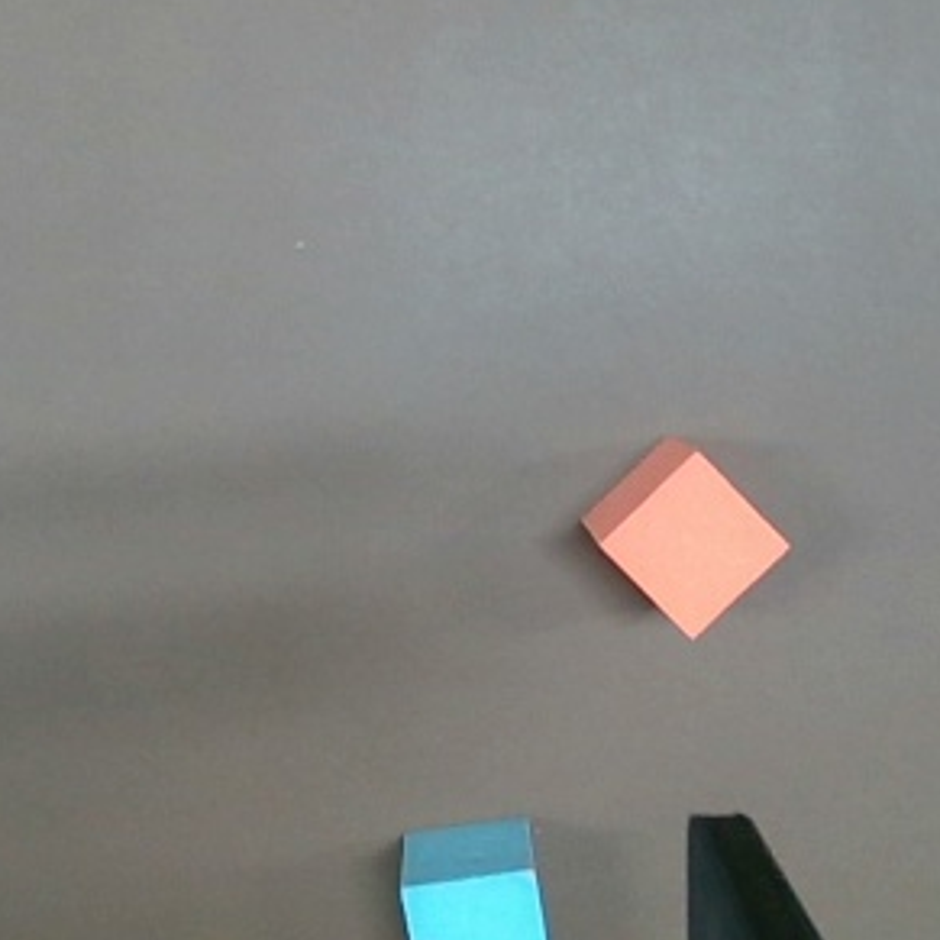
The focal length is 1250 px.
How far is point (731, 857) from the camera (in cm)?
13.5
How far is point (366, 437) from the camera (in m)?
0.602
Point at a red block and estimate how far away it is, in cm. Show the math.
Position in the image: (673, 521)
Opposite edges: (636, 580), (732, 489)
Span in the image = √((732 - 636)² + (580 - 489)²) = 132 px
True span ≈ 5.7 cm
Distance = focal length · true span / span in the image = 1250 · 5.7 / 132 = 54.0 cm
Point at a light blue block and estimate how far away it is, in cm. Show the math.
Position in the image: (473, 883)
Opposite edges: (409, 923), (540, 903)
Span in the image = √((540 - 409)² + (923 - 903)²) = 133 px
True span ≈ 6.0 cm
Distance = focal length · true span / span in the image = 1250 · 6.0 / 133 = 56.4 cm
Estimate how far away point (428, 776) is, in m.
0.614
